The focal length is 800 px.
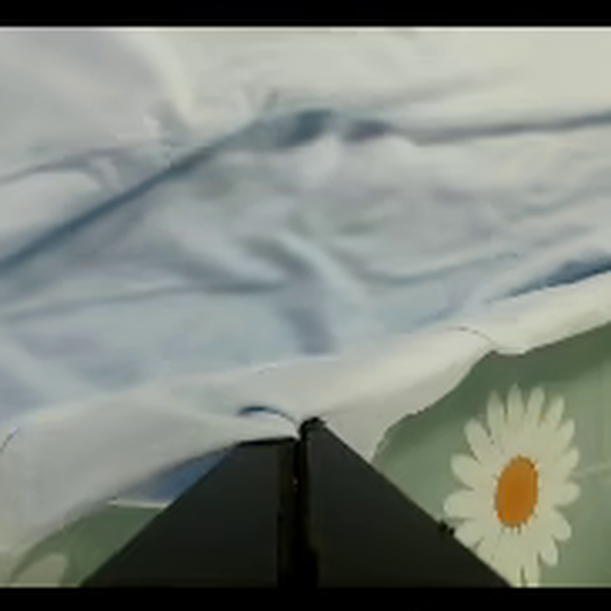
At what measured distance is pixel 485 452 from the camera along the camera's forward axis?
0.427 meters

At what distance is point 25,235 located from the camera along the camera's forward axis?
0.897ft

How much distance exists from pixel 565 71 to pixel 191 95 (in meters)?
0.237

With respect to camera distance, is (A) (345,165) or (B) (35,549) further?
(A) (345,165)

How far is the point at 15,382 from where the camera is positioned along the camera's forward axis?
0.895ft

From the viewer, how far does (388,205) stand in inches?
14.71

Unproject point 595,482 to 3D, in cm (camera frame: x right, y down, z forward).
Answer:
(17.9, 10.9, 49.3)

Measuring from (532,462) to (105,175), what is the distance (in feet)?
0.961

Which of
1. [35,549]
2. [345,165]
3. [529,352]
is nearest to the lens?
[35,549]

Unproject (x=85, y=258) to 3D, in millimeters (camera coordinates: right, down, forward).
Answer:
(-79, -17, 289)

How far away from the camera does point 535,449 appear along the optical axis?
45.4 cm

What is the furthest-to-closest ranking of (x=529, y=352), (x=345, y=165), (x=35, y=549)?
(x=529, y=352) > (x=345, y=165) > (x=35, y=549)

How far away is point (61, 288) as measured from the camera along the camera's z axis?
0.937 ft

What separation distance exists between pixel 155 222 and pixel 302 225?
0.225ft

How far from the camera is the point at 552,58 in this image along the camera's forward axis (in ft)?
1.435

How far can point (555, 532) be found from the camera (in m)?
0.471

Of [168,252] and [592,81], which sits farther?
[592,81]

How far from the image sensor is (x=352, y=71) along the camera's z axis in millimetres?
354

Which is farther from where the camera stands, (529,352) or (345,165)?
(529,352)

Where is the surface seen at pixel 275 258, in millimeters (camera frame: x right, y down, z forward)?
(-13, -20, 336)

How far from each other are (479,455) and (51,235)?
253 mm

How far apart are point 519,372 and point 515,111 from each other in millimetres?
140

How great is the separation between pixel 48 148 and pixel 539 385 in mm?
299
